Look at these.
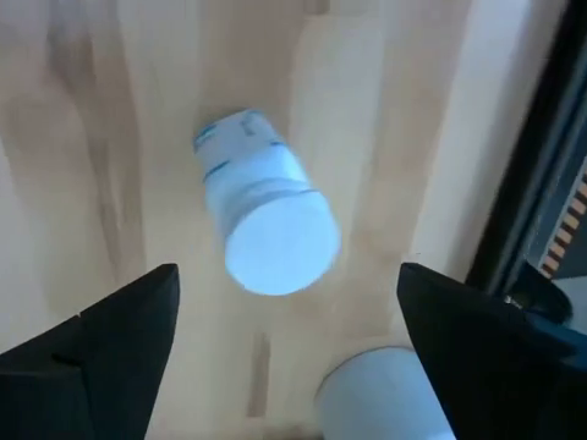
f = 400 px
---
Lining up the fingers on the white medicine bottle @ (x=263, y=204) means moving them 1.0 centimetres to the left and 1.8 centimetres up.
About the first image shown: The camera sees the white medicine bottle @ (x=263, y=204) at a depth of 12.0 centimetres.
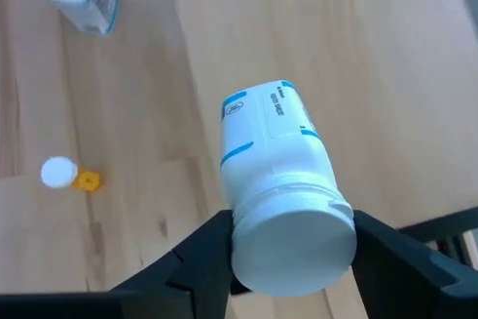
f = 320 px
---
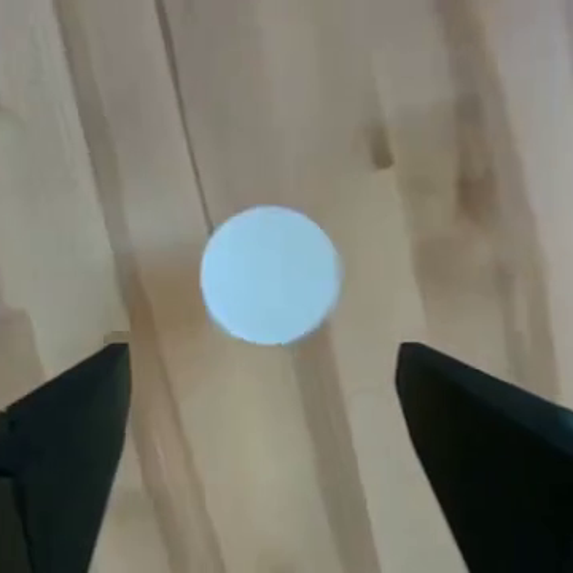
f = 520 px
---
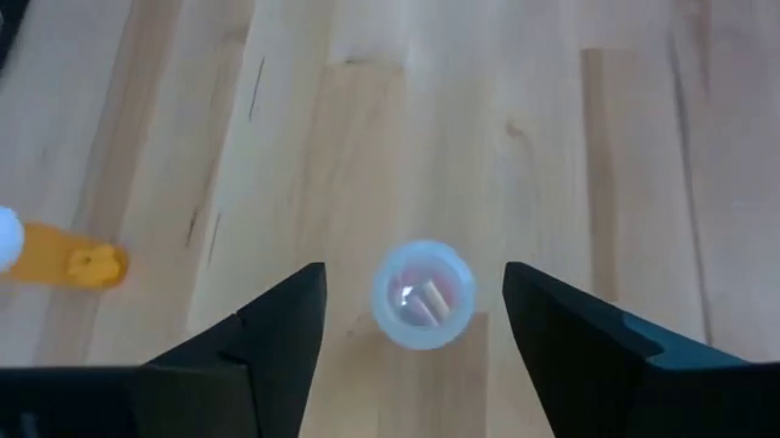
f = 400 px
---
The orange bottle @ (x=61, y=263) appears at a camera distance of 15.7 centimetres.
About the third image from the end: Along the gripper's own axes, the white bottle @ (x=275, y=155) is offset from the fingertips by 0.8 centimetres to the left, 2.5 centimetres up and 0.5 centimetres forward.
